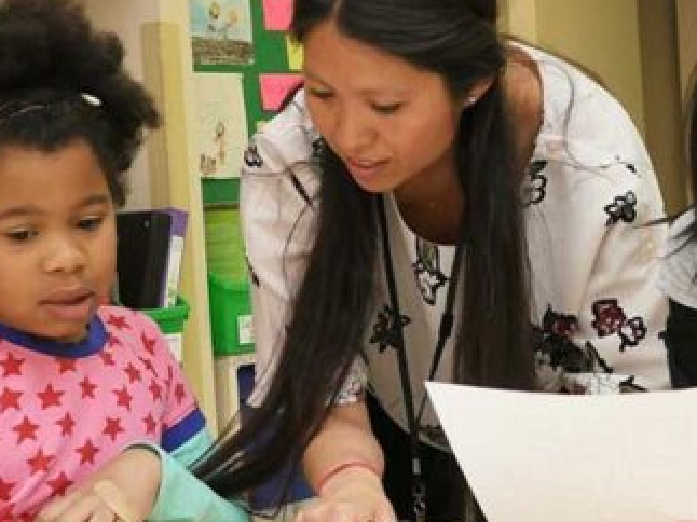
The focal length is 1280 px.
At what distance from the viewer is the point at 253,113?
8.15ft

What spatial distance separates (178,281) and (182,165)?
0.65 ft

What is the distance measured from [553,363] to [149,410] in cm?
43

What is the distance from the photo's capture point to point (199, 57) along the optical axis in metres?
2.37

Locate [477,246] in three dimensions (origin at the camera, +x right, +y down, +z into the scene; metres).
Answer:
(0.13, -0.01, 1.31)

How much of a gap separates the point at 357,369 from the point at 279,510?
18cm

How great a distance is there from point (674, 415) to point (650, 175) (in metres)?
0.59

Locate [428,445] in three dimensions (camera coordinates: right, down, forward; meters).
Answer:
(0.09, 0.22, 1.51)

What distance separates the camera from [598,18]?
306 centimetres

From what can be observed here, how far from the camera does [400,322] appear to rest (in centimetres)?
146

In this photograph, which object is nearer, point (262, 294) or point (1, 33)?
point (1, 33)

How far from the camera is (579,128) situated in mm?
1347

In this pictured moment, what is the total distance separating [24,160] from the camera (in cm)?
115

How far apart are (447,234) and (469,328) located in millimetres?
147

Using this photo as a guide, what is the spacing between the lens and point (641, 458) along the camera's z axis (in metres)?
0.84

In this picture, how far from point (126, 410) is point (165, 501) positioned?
136mm

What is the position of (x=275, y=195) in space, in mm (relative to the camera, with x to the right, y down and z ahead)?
(-81, -74, 1438)

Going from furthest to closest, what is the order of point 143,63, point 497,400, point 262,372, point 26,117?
point 143,63, point 262,372, point 26,117, point 497,400

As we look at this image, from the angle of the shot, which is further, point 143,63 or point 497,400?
point 143,63

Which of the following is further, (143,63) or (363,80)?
(143,63)

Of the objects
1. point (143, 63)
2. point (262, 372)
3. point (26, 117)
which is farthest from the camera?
point (143, 63)

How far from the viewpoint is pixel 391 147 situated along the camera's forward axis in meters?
1.22

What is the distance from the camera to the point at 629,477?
2.81ft
